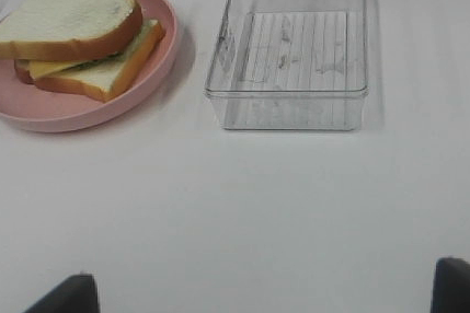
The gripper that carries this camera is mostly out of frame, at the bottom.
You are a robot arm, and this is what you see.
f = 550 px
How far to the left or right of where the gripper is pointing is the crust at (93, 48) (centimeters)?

left by 13.8 centimeters

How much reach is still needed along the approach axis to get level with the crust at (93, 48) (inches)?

15.8 inches

